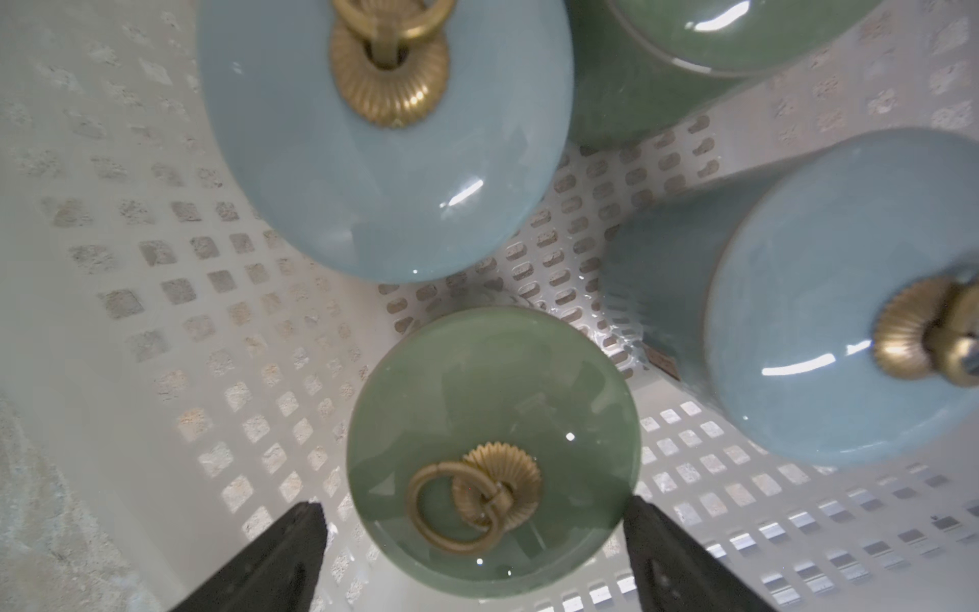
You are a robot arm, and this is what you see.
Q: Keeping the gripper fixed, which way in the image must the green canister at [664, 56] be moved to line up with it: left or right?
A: Left
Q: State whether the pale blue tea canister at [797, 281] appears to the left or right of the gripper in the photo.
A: Right
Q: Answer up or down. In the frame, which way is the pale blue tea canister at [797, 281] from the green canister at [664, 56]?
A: Down
